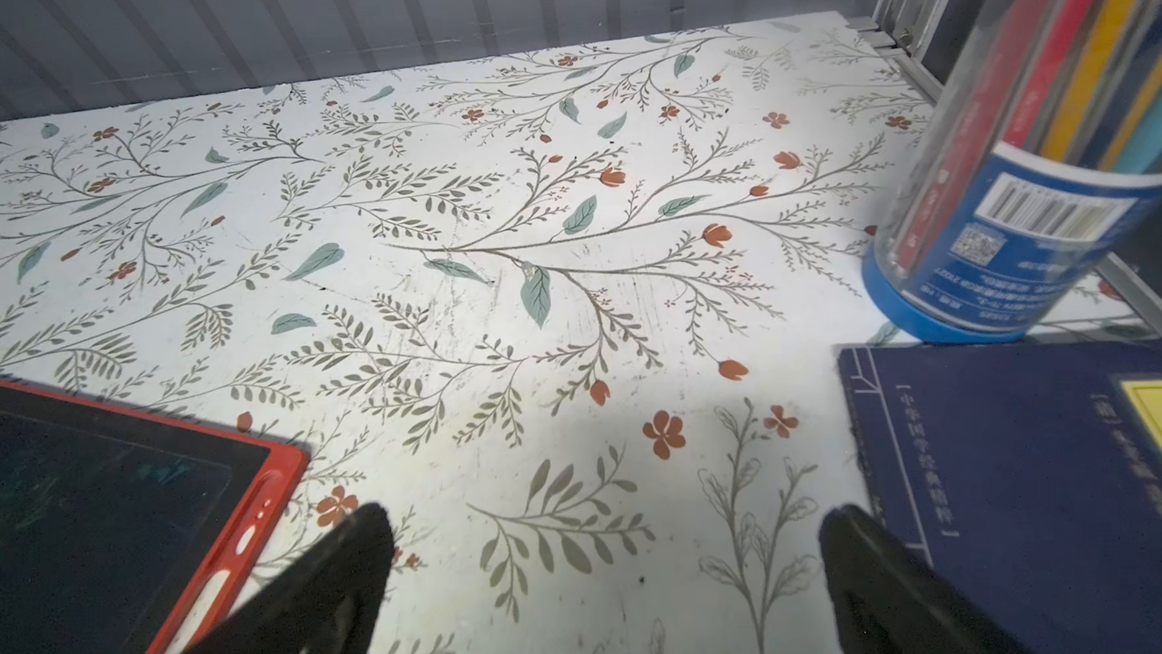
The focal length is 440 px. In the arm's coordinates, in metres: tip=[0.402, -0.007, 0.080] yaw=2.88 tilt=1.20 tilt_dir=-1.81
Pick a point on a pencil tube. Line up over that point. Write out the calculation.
Pencil tube: at (1101, 49)
Going straight down, the gripper lands at: (627, 590)
Gap right in the image ~ 0.126 m
Gap up in the image ~ 0.091 m
Image right, in the arm's axes = (cos(yaw), sin(yaw)) = (cos(2.88), sin(2.88)) = (-0.966, 0.259)
Image up, in the arm's axes = (-sin(yaw), cos(yaw)) = (-0.259, -0.966)
Move = gap right * image right + gap up * image up = 0.126 * (-0.966, 0.259) + 0.091 * (-0.259, -0.966) = (-0.145, -0.055) m
Goal = tip + move = (0.402, -0.007) + (-0.145, -0.055) = (0.257, -0.062) m
Length of the move = sqrt((-0.145)**2 + (-0.055)**2) = 0.155 m
Lined up to begin with (within 0.02 m)? 0.155 >= 0.02, so no
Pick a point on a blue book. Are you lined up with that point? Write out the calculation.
Blue book: at (1065, 470)
Going straight down, the gripper lands at: (627, 590)
Gap right in the image ~ 0.142 m
Gap up in the image ~ 0.028 m
Image right, in the arm's axes = (cos(yaw), sin(yaw)) = (cos(2.88), sin(2.88)) = (-0.966, 0.259)
Image up, in the arm's axes = (-sin(yaw), cos(yaw)) = (-0.259, -0.966)
Move = gap right * image right + gap up * image up = 0.142 * (-0.966, 0.259) + 0.028 * (-0.259, -0.966) = (-0.144, 0.010) m
Goal = tip + move = (0.402, -0.007) + (-0.144, 0.010) = (0.258, 0.003) m
Length of the move = sqrt((-0.144)**2 + 0.010**2) = 0.144 m
Lined up (within 0.02 m)? 0.144 >= 0.02, so no
